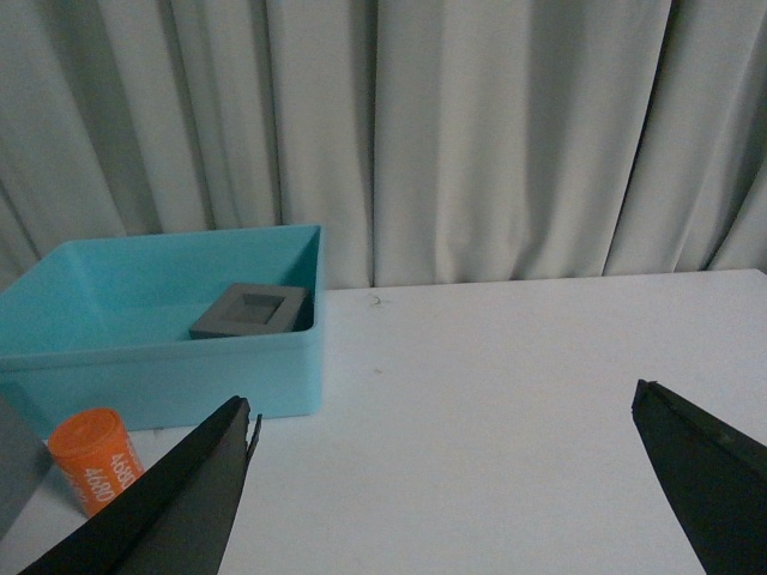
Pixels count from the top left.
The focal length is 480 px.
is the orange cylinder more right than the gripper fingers nope
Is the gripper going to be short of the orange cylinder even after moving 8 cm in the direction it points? yep
